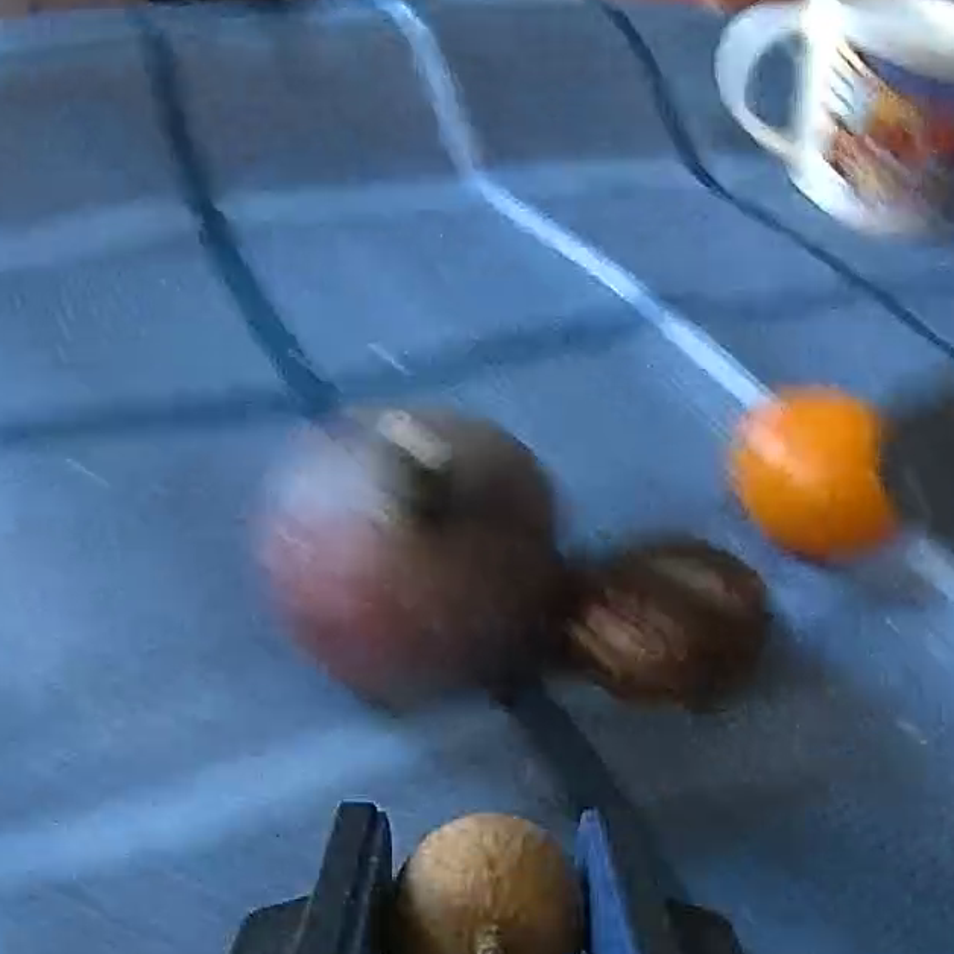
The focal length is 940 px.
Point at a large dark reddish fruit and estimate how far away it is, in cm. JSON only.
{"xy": [403, 552], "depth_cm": 13.4}
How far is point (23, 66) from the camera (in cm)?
27.3
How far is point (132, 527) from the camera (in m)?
0.183
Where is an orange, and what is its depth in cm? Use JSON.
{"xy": [815, 470], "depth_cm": 18.5}
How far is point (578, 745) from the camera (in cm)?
15.8
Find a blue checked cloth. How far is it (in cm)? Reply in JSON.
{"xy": [8, 453], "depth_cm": 19.2}
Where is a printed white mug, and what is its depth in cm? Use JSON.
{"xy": [884, 96], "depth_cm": 30.4}
